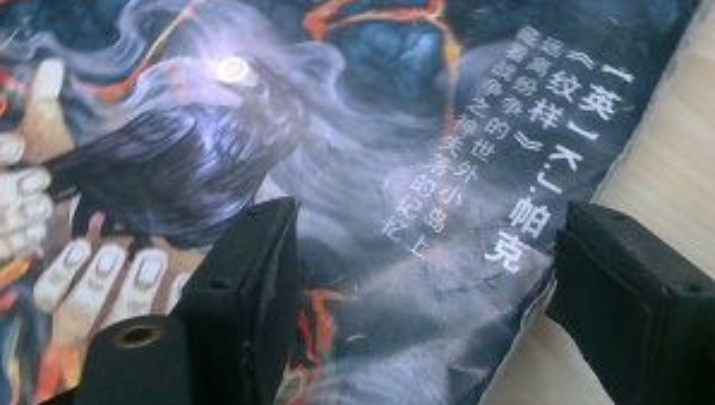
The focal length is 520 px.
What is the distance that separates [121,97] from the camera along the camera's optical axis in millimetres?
116

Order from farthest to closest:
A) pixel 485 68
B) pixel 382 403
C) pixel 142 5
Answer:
1. pixel 142 5
2. pixel 485 68
3. pixel 382 403

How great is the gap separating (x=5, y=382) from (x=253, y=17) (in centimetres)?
8.8

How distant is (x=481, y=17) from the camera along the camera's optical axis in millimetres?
113

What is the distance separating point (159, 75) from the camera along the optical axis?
118 mm

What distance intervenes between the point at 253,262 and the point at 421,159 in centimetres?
4.1

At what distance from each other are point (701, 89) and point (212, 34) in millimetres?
122

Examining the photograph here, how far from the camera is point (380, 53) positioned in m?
0.112

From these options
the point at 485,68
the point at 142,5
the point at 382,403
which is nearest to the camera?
the point at 382,403

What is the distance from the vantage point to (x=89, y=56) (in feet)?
0.407

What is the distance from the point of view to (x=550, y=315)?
0.300 ft

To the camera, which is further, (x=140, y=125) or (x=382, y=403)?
(x=140, y=125)

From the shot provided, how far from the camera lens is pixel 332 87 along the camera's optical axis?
0.110 meters

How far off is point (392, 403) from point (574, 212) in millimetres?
44

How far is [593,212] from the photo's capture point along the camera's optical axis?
0.085m

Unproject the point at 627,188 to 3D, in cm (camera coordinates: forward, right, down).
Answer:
(12.1, 6.4, -0.3)

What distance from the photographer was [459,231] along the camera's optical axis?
94mm

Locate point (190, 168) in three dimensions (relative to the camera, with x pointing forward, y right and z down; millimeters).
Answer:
(103, -32, -7)

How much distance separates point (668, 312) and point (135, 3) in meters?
0.131

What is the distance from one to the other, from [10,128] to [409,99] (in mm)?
87

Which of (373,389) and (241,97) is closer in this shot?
(373,389)

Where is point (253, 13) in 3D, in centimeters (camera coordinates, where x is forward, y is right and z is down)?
(12.3, -2.4, -4.4)
